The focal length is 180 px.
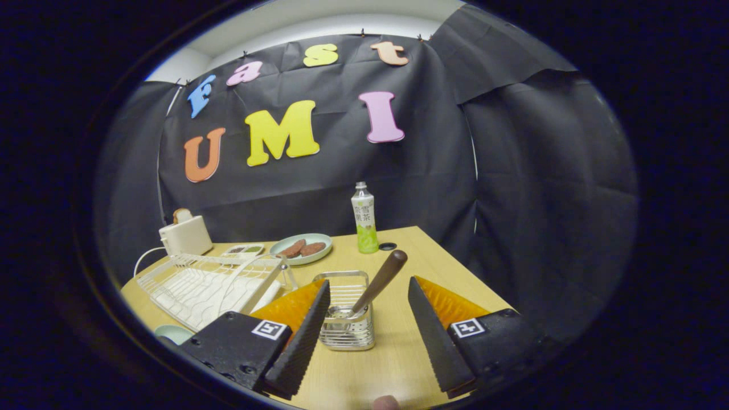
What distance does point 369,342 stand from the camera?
0.546ft

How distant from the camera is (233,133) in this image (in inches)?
25.52

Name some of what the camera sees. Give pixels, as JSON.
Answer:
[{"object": "rack", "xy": [208, 282]}, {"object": "basket", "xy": [346, 311]}, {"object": "spoon", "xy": [379, 282]}]

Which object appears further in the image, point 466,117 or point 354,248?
point 466,117

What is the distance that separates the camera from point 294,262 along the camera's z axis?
1.392 feet

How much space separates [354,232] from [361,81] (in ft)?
2.850

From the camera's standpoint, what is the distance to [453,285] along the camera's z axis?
0.887ft

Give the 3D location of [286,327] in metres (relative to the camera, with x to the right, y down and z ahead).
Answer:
(-0.041, 0.066, 0.063)

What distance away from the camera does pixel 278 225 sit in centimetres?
75.4

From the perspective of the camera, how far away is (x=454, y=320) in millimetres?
74

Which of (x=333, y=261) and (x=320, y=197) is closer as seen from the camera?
(x=333, y=261)

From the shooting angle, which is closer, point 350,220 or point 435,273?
point 435,273

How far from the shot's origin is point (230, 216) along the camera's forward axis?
2.317ft

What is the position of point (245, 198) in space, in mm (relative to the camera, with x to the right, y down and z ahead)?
(-581, -56, 712)

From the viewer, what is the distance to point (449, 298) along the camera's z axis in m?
0.100

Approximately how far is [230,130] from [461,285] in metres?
1.128

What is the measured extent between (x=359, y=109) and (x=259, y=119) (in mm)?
498

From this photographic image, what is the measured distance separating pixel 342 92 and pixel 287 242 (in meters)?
0.813
